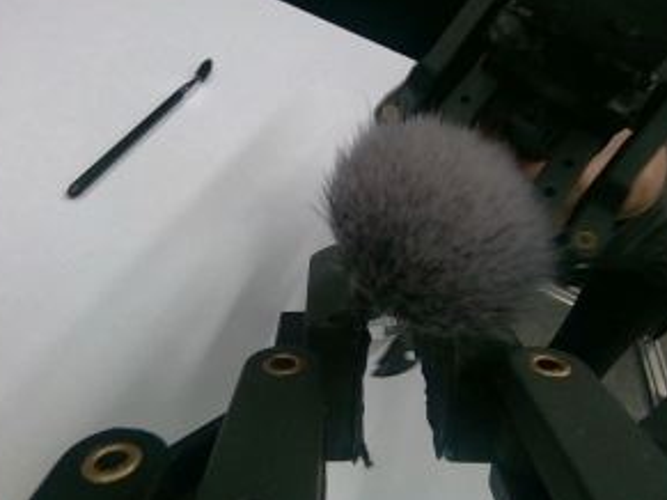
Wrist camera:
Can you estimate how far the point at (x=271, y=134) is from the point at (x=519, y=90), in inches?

Close to 7.7 inches.

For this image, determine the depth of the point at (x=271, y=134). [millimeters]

It's roughly 326 millimeters from the lens.

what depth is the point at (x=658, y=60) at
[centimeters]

Roughly 13.4 centimeters.

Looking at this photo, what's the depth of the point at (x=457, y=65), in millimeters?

164 millimeters from the camera.

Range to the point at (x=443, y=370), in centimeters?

I'd estimate 8.0 centimeters.

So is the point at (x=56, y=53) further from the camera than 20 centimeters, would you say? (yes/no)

yes

